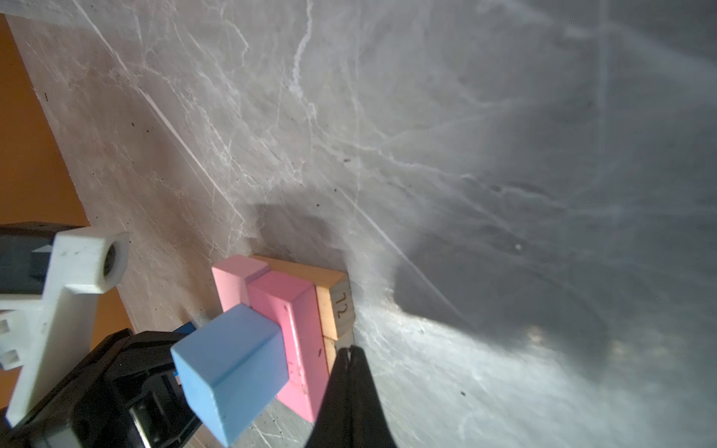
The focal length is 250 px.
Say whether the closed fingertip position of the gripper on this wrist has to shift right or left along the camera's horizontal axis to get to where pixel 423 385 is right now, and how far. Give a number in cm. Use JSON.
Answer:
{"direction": "right", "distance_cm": 3.3}

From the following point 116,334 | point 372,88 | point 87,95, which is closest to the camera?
point 372,88

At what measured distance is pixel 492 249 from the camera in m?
0.078

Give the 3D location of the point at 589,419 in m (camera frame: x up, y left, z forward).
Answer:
(-0.057, -0.072, 0.075)

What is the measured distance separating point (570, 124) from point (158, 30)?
207mm

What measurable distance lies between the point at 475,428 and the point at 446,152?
10.2 cm

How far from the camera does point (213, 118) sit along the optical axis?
14.3 centimetres

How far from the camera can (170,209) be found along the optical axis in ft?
0.710

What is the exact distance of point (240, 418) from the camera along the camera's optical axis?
95 millimetres

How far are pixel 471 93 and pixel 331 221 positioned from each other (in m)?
0.070

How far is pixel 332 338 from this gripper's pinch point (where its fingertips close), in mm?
18

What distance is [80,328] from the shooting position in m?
0.145

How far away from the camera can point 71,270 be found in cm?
12.9

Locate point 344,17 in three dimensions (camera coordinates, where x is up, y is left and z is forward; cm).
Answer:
(6.3, 0.2, 8.4)

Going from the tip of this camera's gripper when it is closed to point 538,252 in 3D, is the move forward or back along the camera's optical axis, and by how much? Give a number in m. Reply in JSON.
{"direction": "back", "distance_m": 0.023}

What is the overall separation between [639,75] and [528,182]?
0.090ft

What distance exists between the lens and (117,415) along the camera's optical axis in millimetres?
135

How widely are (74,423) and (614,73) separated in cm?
22.1

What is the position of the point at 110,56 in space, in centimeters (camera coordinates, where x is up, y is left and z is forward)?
(11.9, 19.0, 19.9)

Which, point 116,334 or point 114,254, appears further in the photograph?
point 116,334

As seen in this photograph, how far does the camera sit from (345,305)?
4.50 inches

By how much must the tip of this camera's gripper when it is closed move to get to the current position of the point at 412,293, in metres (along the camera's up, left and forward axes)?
(0.022, -0.025, 0.005)

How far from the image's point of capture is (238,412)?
0.094 meters

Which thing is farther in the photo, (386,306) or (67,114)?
(67,114)

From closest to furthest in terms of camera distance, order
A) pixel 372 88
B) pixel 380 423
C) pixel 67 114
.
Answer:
pixel 380 423 → pixel 372 88 → pixel 67 114

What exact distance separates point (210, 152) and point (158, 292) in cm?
25.2

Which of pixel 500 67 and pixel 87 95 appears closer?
pixel 500 67
